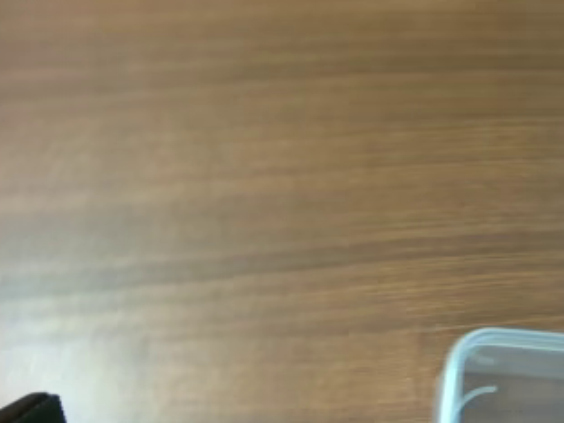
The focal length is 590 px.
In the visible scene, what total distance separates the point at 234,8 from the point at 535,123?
0.238 meters

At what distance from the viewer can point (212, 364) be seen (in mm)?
358

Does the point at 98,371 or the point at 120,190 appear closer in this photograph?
the point at 98,371

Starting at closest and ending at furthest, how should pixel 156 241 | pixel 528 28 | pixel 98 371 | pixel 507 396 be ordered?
pixel 507 396 < pixel 98 371 < pixel 156 241 < pixel 528 28

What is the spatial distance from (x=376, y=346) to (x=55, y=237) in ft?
0.711

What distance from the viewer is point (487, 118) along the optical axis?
401 mm

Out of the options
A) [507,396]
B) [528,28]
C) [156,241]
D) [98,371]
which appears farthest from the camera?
[528,28]

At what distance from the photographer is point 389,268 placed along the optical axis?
14.54 inches

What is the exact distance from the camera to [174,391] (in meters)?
0.354

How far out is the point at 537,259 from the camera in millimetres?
363

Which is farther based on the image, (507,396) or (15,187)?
(15,187)

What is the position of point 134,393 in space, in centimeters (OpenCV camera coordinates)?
(-8.5, 10.7, 35.6)

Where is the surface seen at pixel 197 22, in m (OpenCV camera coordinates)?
(-0.061, -0.140, 0.446)

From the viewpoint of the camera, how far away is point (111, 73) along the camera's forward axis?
0.436 meters

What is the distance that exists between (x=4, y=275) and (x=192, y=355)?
13.1 cm

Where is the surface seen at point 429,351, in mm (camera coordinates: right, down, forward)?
(90, 85, 349)

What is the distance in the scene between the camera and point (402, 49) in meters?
0.424

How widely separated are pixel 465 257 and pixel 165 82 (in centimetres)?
24.2

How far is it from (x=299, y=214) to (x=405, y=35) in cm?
16.0

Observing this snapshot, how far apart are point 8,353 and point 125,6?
0.846ft

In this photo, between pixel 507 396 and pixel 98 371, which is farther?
pixel 98 371

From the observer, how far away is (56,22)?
1.491 ft

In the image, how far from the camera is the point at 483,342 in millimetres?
253
